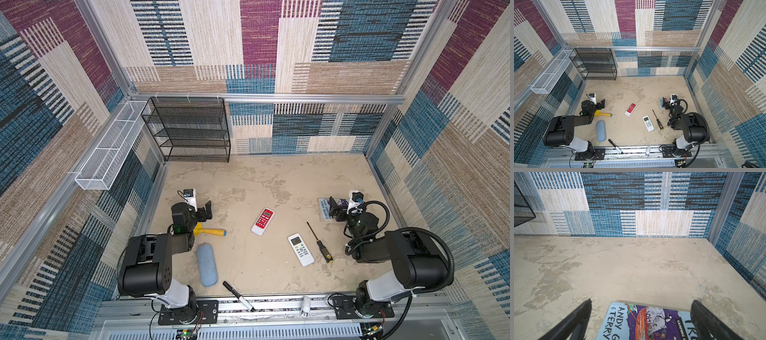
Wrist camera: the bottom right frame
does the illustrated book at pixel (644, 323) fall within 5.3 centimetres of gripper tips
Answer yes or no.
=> no
